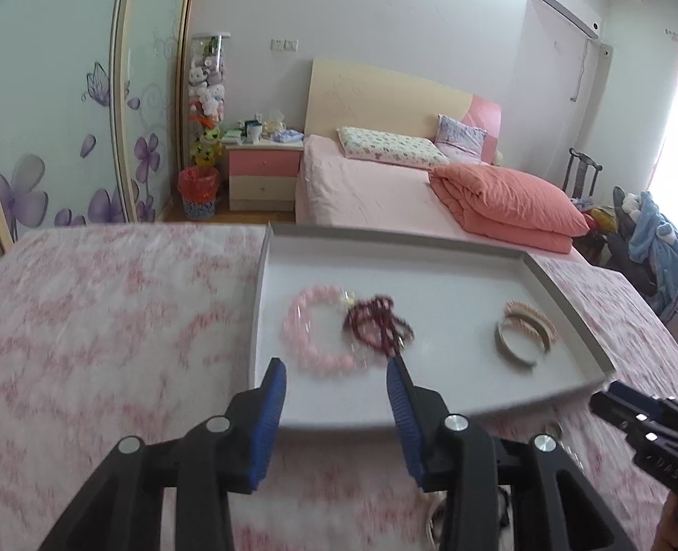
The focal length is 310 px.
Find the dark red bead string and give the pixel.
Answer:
(378, 320)

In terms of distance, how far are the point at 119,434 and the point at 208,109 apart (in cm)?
195.4

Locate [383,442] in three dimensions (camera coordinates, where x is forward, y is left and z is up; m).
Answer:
(0.170, -0.028, -0.104)

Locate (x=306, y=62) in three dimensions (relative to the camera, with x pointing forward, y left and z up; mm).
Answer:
(1672, 211, 1421)

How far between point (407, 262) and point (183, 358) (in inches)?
9.64

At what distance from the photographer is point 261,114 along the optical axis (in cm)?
184.9

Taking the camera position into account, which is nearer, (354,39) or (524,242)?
(524,242)

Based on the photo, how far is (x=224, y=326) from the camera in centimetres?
22.7

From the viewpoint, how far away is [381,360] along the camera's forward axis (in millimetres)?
223

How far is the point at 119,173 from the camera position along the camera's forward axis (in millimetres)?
1102

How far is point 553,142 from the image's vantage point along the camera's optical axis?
2.191 m

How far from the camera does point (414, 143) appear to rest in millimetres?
1836

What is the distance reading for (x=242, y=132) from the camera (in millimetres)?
1745

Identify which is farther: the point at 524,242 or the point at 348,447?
the point at 524,242

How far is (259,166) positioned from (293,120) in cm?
47.6

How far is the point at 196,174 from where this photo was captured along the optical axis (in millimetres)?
1699

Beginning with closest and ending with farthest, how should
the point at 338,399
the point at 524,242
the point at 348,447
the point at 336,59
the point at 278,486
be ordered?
1. the point at 278,486
2. the point at 348,447
3. the point at 338,399
4. the point at 524,242
5. the point at 336,59

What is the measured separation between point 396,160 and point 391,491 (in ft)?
5.742
